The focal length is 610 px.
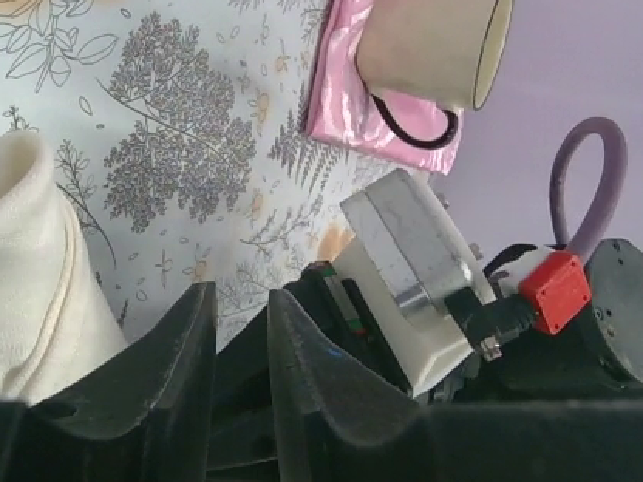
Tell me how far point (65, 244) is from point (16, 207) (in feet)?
0.112

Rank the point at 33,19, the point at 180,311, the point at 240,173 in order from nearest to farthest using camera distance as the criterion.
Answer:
1. the point at 180,311
2. the point at 33,19
3. the point at 240,173

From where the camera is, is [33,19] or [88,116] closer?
[33,19]

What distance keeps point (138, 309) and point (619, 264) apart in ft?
0.651

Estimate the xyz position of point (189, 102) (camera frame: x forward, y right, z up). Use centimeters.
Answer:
(26.3, -5.9, 6.1)

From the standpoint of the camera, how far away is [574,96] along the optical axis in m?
0.813

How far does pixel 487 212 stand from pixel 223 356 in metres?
0.673

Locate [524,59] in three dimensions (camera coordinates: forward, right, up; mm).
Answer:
(831, 267, 241)

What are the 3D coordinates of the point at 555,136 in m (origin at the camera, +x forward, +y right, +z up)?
(0.820, 0.300, 0.136)

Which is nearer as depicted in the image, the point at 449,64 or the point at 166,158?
the point at 166,158

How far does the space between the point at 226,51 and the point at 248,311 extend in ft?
0.568

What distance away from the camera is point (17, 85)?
17.5 centimetres

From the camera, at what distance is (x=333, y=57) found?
1.208 ft

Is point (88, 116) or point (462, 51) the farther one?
point (462, 51)

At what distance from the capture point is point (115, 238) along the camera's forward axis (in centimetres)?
24.2

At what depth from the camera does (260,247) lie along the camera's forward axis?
0.377m

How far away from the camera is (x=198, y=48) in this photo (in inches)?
10.14

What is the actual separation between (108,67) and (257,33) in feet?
0.355

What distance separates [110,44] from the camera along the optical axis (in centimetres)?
20.7

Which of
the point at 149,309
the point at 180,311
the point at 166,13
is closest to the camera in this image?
the point at 180,311

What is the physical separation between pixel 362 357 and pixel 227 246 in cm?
14.1

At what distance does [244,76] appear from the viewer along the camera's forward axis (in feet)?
0.985

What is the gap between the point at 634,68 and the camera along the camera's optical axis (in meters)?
0.791
